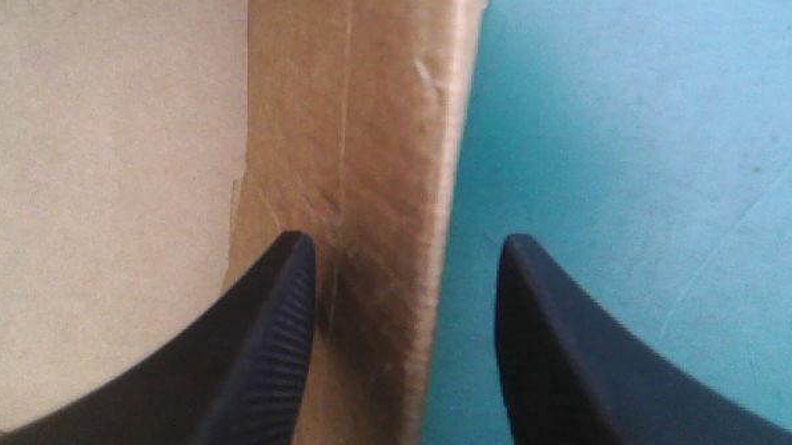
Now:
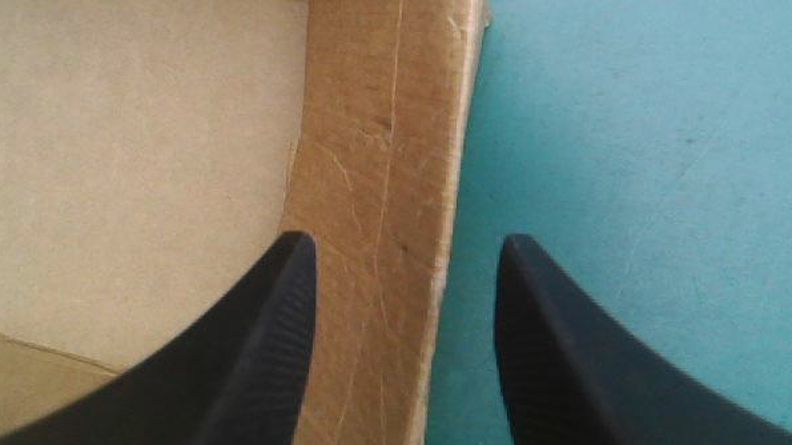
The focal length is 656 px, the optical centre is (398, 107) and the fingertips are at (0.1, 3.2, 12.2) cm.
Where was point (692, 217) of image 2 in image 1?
[754, 270]
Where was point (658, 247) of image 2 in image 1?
[705, 307]
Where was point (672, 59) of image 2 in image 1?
[741, 56]
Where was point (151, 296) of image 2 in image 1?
[54, 351]
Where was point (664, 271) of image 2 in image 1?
[711, 337]
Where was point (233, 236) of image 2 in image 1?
[153, 281]
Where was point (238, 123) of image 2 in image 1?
[151, 136]
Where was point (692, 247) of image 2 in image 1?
[751, 308]
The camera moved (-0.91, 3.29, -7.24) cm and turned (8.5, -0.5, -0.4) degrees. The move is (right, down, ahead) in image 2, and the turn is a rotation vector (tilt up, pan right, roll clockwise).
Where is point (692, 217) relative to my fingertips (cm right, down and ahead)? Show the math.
Same point in image 1: (754, 270)
Lens distortion: small
Without the rotation = (754, 270) rotated by (-8.5, 0.5, 0.4) degrees = (778, 382)
Disparity in y = 382 - 217 = 165 px
Pixels from centre = 382 - 107 = 275 px
Depth = (focal length * move down - pixels from centre * move ahead) / disparity = (656 * 3.29 - 275 * (-7.24)) / 165 = (2158.24 - (-1991)) / 165 = 4149.24 / 165 = 25.1 cm
Right of the camera = (x - centre x) * depth / focal length = (692 - 398) * 25.1 / 656 = 11.2 cm
Down from the camera = (y - centre y) * depth / focal length = (217 - 107) * 25.1 / 656 = 4.2 cm
Offset = (right, down, depth) - fingertips = (11.2, 4.2, 25.1) - (0.1, 3.2, 12.2) = (11.1, 1.0, 12.9) cm
Would the fingertips close on that exact spot? no
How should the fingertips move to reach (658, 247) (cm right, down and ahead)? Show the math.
Same point in image 1: (705, 307)
Lens distortion: small
Without the rotation = (705, 307) rotated by (-8.5, 0.5, 0.4) degrees = (729, 423)
Disparity in y = 423 - 247 = 176 px
Pixels from centre = 423 - 107 = 316 px
Depth = (focal length * move down - pixels from centre * move ahead) / disparity = (656 * 3.29 - 316 * (-7.24)) / 176 = (2158.24 - (-2287.84)) / 176 = 4446.08 / 176 = 25.3 cm
Right of the camera: about 9.9 cm
Down from the camera: about 5.3 cm
Offset = (right, down, depth) - fingertips = (9.9, 5.3, 25.3) - (0.1, 3.2, 12.2) = (9.8, 2.1, 13.1) cm
Would the fingertips close on that exact spot? no
